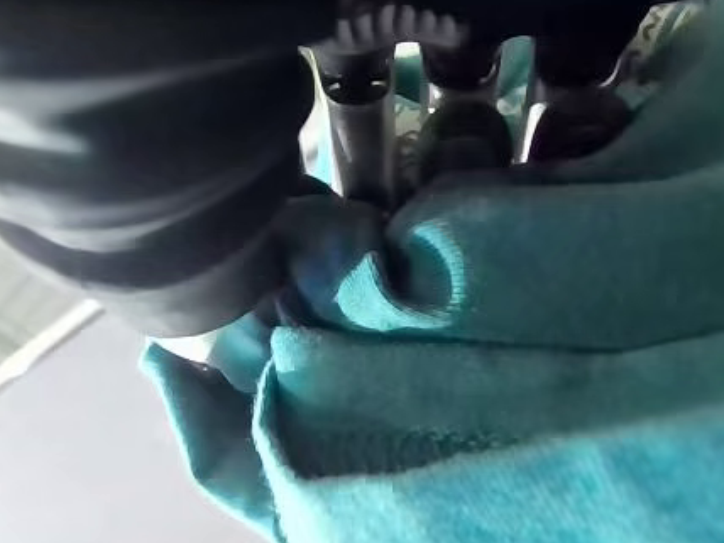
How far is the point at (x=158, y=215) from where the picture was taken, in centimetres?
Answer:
7.1 centimetres
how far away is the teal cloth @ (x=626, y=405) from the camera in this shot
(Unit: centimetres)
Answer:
5.2 centimetres
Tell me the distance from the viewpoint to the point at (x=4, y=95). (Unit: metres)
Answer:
0.056 metres
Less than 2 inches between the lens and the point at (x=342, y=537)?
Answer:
No
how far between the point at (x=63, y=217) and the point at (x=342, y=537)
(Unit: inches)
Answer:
2.2 inches
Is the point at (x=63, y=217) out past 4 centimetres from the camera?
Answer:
Yes
